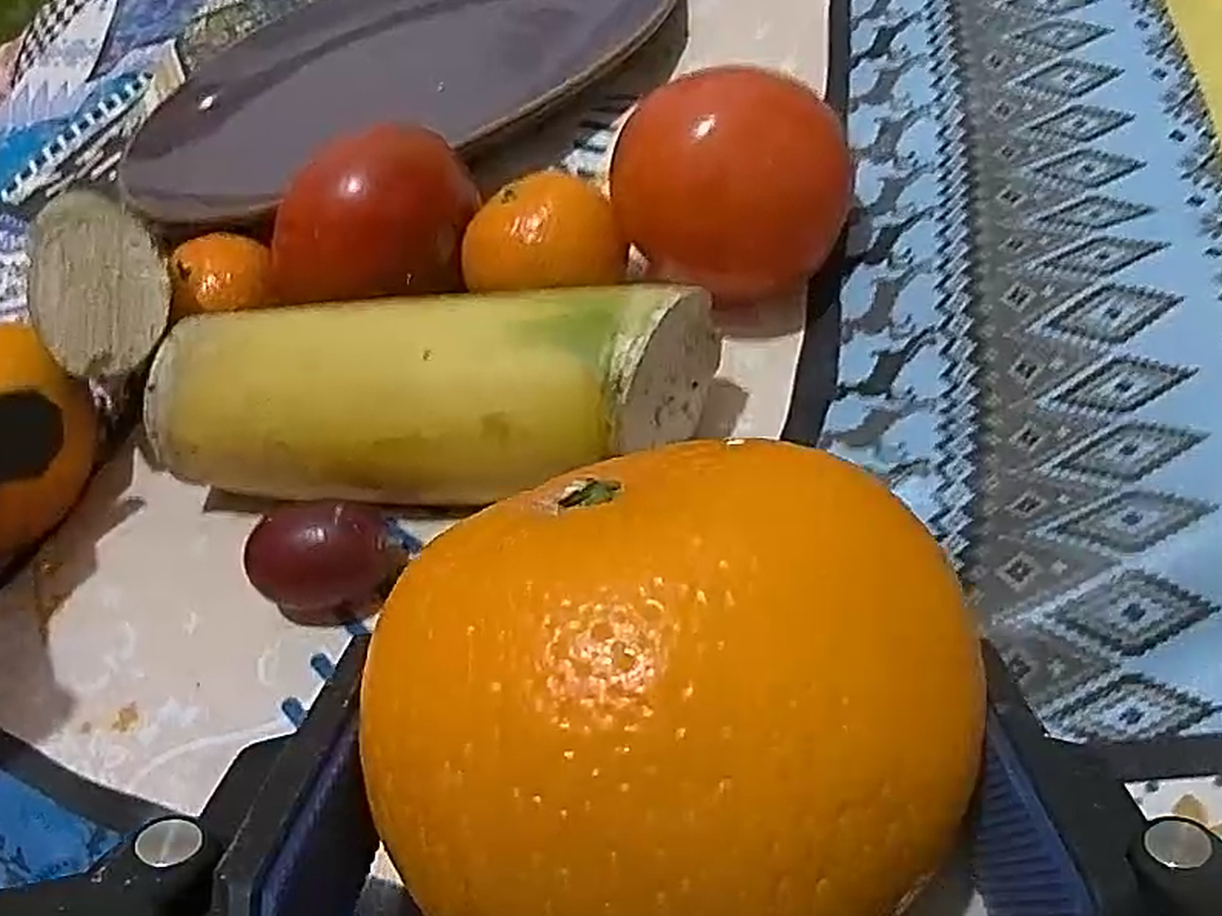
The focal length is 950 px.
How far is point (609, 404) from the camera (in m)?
0.143
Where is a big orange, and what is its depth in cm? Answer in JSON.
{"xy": [670, 710], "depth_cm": 7.8}
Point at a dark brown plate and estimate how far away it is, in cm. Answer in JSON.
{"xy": [464, 45], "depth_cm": 30.1}
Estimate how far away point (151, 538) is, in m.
0.179
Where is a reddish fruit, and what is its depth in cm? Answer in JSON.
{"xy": [730, 177], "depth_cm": 16.8}
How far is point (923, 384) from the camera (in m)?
0.161
